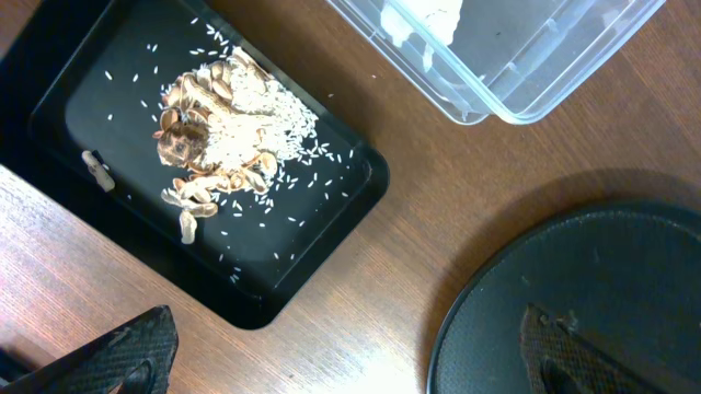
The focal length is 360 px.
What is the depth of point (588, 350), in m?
0.069
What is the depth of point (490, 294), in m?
0.350
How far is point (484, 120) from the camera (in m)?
0.321
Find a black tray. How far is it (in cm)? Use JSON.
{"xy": [73, 44], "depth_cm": 28.0}
